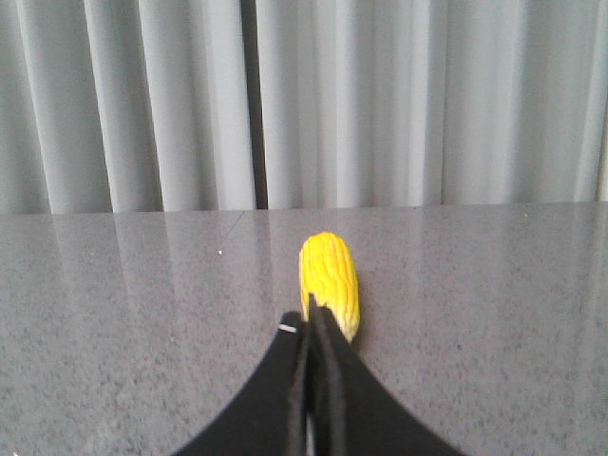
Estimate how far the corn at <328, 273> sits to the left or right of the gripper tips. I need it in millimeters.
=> 17 millimeters to the right.
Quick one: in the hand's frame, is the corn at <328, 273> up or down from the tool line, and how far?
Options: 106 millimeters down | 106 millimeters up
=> 106 millimeters down
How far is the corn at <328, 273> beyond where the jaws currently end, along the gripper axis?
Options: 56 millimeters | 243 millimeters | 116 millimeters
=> 243 millimeters
